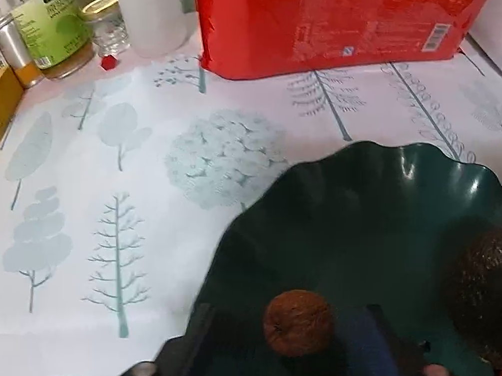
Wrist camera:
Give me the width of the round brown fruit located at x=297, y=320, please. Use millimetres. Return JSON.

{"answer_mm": 31}

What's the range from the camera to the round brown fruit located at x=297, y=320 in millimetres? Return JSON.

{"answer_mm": 127}

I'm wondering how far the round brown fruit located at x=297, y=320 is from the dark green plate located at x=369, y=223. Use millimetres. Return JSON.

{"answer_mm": 76}

